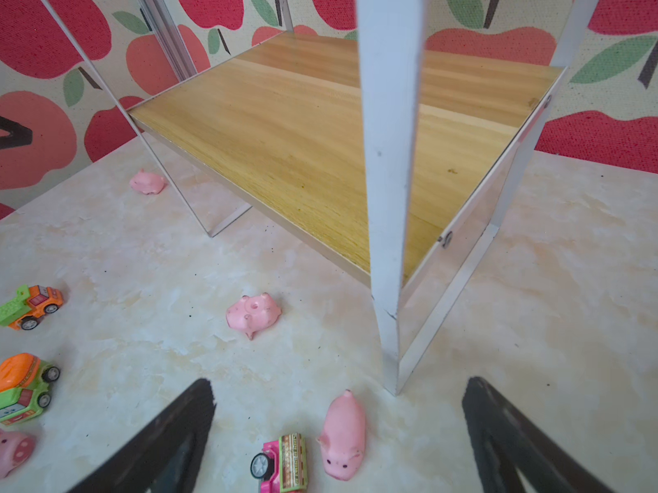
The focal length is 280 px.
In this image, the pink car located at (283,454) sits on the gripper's left.
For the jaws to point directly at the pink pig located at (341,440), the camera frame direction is down.
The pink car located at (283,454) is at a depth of 19.1 centimetres.
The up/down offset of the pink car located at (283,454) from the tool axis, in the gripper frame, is 12.6 centimetres down.
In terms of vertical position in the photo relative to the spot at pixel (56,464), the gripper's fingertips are further up.
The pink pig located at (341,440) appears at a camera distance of 19.2 centimetres.
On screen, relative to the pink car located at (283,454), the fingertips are higher.
